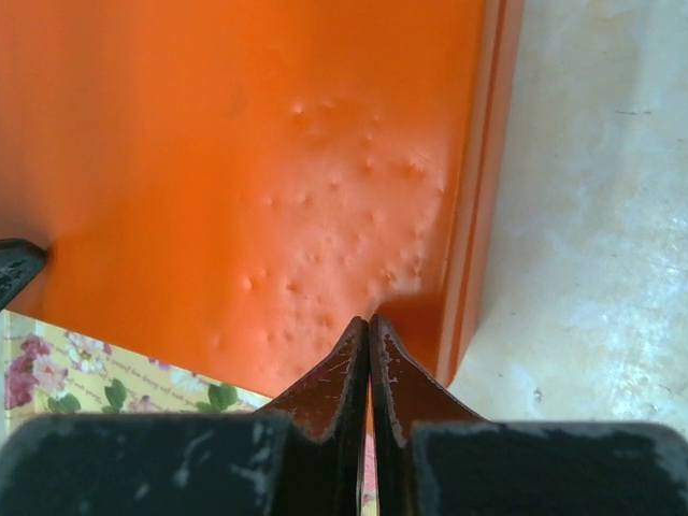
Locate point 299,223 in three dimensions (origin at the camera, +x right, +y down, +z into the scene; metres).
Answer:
(-0.014, -0.011, 0.155)

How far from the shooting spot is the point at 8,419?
0.37 metres

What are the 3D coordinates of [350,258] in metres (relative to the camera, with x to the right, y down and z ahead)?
(0.003, 0.000, 0.148)

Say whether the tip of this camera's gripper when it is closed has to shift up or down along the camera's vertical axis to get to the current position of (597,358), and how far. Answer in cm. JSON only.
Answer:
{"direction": "down", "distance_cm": 2.3}

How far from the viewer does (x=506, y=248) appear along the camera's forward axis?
202mm

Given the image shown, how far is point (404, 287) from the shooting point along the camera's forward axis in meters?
0.14

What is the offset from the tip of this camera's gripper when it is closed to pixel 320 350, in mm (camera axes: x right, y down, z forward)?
(-16, 10, 12)

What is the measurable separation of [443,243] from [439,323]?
2.4 centimetres

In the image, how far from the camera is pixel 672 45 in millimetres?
162

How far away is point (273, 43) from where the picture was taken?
0.15 m

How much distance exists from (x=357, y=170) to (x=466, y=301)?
65 mm

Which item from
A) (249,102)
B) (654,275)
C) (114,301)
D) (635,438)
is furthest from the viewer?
(114,301)

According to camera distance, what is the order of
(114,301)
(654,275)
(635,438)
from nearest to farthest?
1. (635,438)
2. (654,275)
3. (114,301)

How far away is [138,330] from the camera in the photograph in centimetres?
20.2

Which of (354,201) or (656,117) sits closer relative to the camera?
(354,201)

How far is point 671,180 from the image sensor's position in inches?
6.70

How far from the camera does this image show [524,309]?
0.20 metres

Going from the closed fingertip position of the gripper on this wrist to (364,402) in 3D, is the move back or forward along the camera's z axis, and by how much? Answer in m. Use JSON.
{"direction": "back", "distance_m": 0.064}

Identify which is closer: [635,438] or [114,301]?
[635,438]

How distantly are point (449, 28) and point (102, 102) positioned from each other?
0.450 ft

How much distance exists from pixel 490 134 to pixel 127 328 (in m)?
0.17

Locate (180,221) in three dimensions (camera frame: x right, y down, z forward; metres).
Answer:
(-0.061, -0.013, 0.179)

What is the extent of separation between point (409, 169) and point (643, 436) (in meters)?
0.11

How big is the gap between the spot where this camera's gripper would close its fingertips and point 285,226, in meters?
0.04

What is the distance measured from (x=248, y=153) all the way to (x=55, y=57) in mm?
99

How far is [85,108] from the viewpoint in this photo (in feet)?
0.63

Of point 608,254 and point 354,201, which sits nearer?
point 354,201
